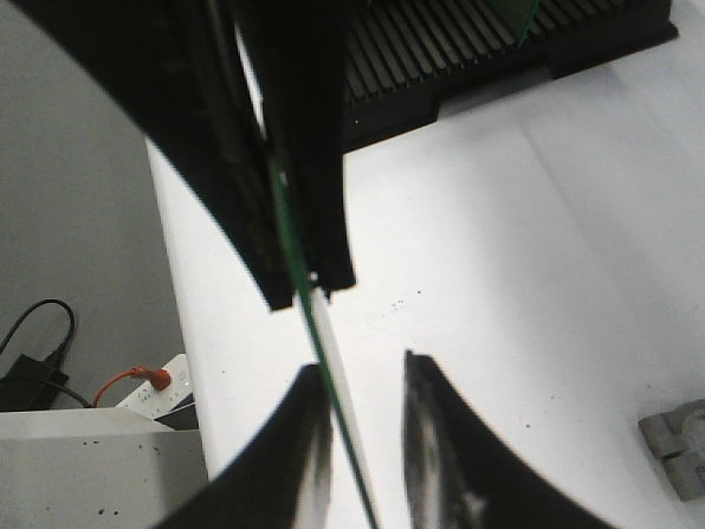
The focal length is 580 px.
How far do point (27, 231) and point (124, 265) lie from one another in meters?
0.265

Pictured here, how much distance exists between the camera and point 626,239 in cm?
33.8

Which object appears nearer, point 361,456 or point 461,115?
point 361,456

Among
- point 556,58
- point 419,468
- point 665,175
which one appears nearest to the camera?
point 419,468

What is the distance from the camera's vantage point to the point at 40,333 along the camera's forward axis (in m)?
1.202

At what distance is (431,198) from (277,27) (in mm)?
303

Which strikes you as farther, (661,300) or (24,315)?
(24,315)

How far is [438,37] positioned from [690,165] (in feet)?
0.576

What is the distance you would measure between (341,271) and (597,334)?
9.93 inches

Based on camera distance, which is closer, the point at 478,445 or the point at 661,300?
the point at 478,445

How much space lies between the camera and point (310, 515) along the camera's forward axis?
7.9 centimetres

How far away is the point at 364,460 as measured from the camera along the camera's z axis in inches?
11.97

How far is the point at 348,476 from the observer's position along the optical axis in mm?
302

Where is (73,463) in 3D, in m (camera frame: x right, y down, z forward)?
(-0.307, 0.218, 0.658)

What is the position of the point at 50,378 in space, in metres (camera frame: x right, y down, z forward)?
(-0.585, 0.219, 1.150)

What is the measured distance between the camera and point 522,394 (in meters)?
0.308

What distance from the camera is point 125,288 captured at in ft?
4.004

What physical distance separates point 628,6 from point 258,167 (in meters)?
0.375

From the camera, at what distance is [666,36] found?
395 millimetres

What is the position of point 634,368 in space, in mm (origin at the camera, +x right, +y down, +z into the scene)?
(146, 54, 306)

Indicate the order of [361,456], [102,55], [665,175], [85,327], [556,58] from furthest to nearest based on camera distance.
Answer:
[85,327] > [556,58] > [665,175] > [361,456] > [102,55]

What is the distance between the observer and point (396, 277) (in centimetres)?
34.7

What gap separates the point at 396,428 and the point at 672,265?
7.02 inches
